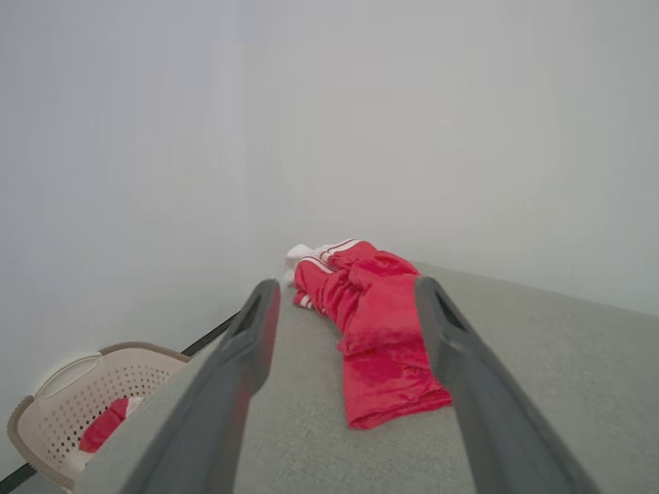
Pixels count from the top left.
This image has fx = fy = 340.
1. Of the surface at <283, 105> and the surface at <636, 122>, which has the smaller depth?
surface at <636, 122>
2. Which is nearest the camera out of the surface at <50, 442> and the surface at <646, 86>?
surface at <646, 86>
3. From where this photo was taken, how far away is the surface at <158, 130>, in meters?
0.69
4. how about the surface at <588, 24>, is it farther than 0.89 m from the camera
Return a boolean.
False
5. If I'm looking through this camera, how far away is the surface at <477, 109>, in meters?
0.59
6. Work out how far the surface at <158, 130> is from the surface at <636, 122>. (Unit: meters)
0.85
